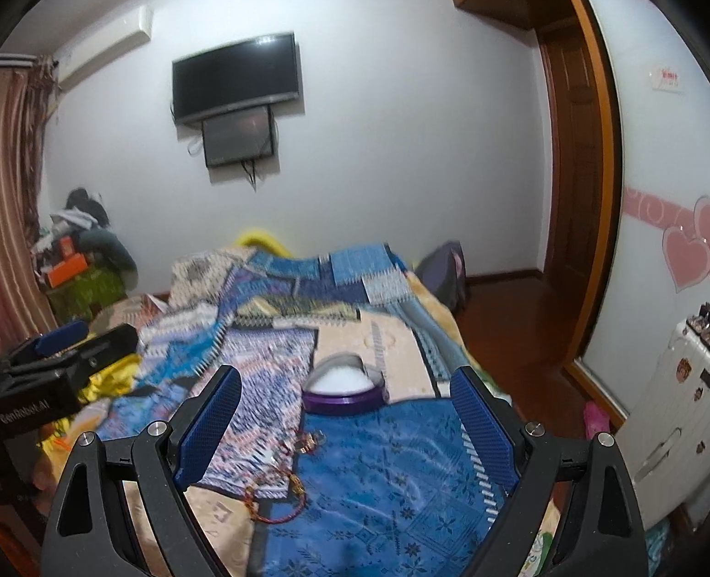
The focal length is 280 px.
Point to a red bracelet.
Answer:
(274,498)

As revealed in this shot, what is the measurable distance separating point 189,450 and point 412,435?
245mm

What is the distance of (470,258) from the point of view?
1.832m

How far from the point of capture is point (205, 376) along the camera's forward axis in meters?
0.373

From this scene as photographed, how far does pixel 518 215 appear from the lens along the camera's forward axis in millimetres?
1753

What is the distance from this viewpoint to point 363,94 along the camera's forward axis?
51.90 inches

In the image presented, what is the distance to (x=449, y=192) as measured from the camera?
161.9 centimetres

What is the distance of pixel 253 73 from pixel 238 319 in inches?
55.03

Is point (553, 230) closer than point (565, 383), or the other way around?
point (565, 383)

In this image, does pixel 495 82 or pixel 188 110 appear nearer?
pixel 188 110

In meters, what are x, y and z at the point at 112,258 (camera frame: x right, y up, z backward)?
(-1.523, 0.206, -1.296)

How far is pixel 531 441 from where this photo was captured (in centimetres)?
6.9

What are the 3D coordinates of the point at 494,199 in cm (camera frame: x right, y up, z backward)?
(93.8, 59.7, -167.8)

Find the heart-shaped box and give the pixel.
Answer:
(345, 390)

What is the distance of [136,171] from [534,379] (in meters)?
2.460

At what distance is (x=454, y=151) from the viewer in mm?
1516

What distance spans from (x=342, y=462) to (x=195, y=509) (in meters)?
0.158

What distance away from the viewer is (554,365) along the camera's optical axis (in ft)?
3.661

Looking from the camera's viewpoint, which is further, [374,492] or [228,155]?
[228,155]
